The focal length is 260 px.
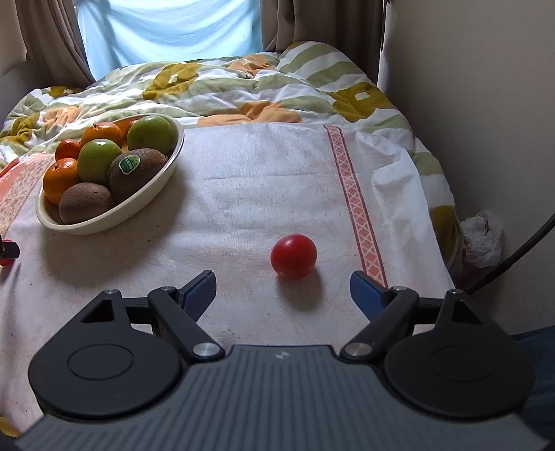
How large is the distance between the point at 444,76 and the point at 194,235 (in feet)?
2.996

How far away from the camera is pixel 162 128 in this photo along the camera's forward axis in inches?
9.82

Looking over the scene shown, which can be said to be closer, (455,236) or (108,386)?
(108,386)

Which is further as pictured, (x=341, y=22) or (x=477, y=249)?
(x=341, y=22)

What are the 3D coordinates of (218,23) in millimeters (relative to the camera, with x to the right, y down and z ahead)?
(-345, -1059, 1128)

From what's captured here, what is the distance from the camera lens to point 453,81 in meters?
0.620

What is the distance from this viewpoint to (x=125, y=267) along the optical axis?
0.615ft

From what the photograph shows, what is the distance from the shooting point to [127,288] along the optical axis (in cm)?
17.6

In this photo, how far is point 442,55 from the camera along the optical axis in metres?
0.636

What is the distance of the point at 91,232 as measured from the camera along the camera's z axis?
19.2cm

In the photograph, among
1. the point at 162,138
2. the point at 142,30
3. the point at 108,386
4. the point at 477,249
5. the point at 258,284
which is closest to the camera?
the point at 108,386

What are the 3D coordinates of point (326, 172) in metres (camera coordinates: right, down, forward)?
(0.047, -0.042, 0.262)

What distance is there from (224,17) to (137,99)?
74.8 centimetres

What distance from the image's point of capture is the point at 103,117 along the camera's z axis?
720 mm

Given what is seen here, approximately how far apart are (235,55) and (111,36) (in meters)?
0.830

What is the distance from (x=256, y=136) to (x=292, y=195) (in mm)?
111

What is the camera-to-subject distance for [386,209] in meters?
0.224

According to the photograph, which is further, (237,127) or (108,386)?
(237,127)

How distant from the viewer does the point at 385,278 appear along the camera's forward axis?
0.181 m

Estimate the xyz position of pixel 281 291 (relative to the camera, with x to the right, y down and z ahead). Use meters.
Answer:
(0.001, 0.056, 0.178)

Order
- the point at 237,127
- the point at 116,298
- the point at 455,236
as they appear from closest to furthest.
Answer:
1. the point at 116,298
2. the point at 237,127
3. the point at 455,236

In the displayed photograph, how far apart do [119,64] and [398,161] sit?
172.4 cm

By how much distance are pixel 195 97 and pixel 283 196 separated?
0.673m
